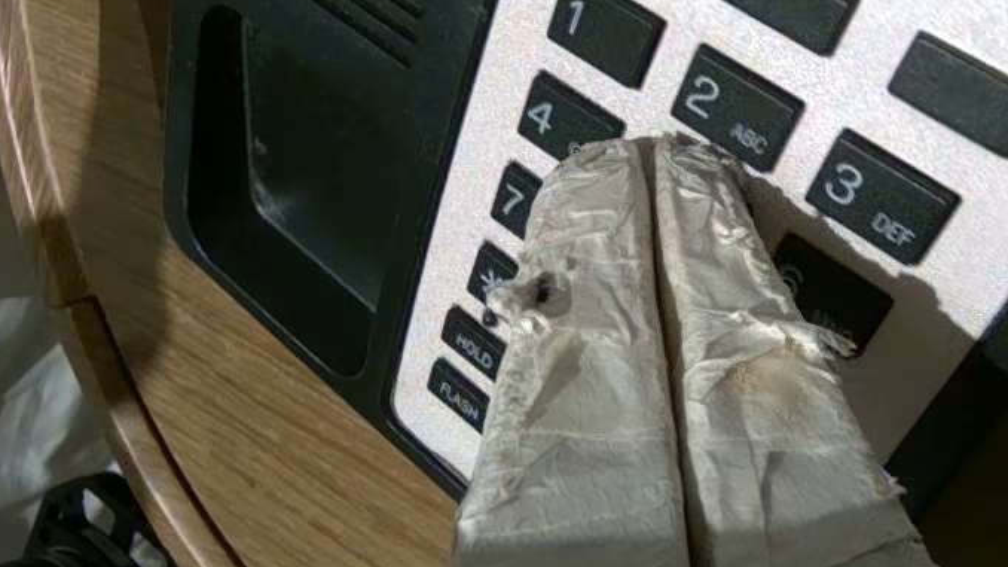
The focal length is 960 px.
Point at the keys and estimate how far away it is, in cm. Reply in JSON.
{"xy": [738, 101], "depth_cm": 11.2}
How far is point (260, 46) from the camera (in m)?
0.173
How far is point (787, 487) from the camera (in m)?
0.074
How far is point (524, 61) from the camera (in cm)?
12.9
